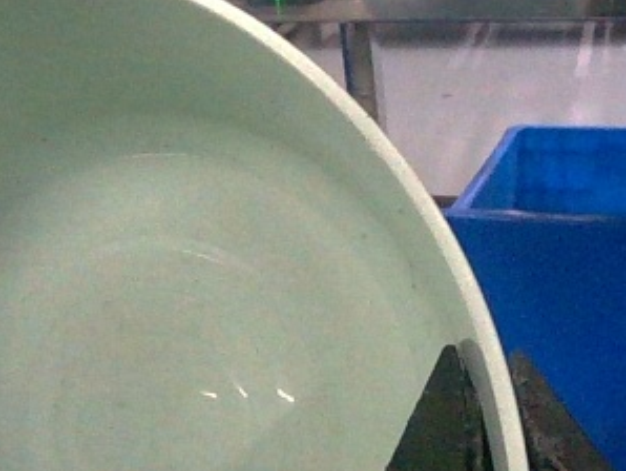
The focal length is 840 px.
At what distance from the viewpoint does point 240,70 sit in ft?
0.31

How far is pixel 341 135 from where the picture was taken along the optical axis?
0.298 feet

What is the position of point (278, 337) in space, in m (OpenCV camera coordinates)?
(-0.005, 0.014, 0.121)

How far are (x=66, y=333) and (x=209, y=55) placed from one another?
5.8 centimetres

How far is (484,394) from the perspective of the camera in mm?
82

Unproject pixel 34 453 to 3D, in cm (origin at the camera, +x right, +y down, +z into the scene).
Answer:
(-4.2, 3.3, 13.5)

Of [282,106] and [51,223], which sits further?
[51,223]

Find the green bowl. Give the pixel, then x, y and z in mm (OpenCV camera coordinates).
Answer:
[78,358], at (-35, 18, 132)

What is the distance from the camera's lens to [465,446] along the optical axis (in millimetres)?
78

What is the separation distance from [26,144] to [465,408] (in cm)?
7.4

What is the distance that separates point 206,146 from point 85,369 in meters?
0.04

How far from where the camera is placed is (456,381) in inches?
3.37

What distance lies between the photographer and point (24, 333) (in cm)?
13.4

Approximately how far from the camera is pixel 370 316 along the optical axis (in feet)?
0.37

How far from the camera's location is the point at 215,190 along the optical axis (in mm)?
120

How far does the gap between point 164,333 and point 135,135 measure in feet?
0.10

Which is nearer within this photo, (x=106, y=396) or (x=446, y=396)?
(x=446, y=396)
